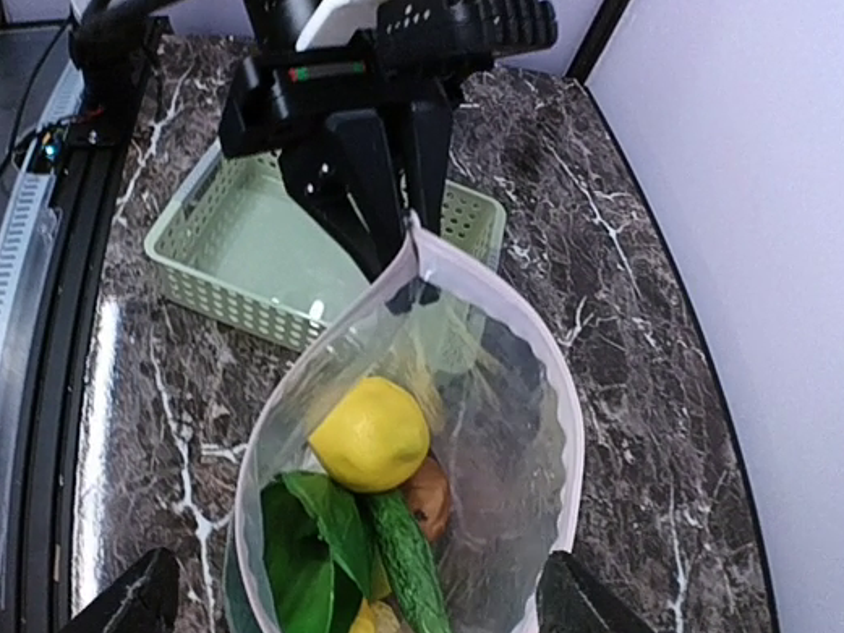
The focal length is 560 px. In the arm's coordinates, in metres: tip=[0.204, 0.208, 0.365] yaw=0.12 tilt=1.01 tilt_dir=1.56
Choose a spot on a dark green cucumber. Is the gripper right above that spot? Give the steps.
Dark green cucumber: pixel (409, 569)
Spot straight below the gripper: (267, 601)
Error right in the picture ≈ 0.062 m
Error up in the picture ≈ 0.016 m
Picture right, in the arm's axes = (cos(yaw), sin(yaw)) = (cos(0.12), sin(0.12)) = (0.993, 0.120)
Picture up, in the arm's axes = (-sin(yaw), cos(yaw)) = (-0.120, 0.993)
Move = error right * picture right + error up * picture up = 0.062 * (0.993, 0.120) + 0.016 * (-0.120, 0.993) = (0.060, 0.023) m
Goal = tip + move = (0.204, 0.208) + (0.060, 0.023) = (0.264, 0.231) m
Distance to move = sqrt(0.060^2 + 0.023^2) = 0.064 m
Lined up (within 0.02 m)? 0.064 >= 0.02, so no
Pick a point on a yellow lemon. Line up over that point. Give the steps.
Yellow lemon: pixel (370, 434)
Spot straight below the gripper: (267, 601)
Error right in the picture ≈ 0.039 m
Error up in the picture ≈ 0.084 m
Picture right, in the arm's axes = (cos(yaw), sin(yaw)) = (cos(0.12), sin(0.12)) = (0.993, 0.120)
Picture up, in the arm's axes = (-sin(yaw), cos(yaw)) = (-0.120, 0.993)
Move = error right * picture right + error up * picture up = 0.039 * (0.993, 0.120) + 0.084 * (-0.120, 0.993) = (0.029, 0.088) m
Goal = tip + move = (0.204, 0.208) + (0.029, 0.088) = (0.233, 0.296) m
Distance to move = sqrt(0.029^2 + 0.088^2) = 0.093 m
Lined up before moving (within 0.02 m)? 0.093 >= 0.02, so no
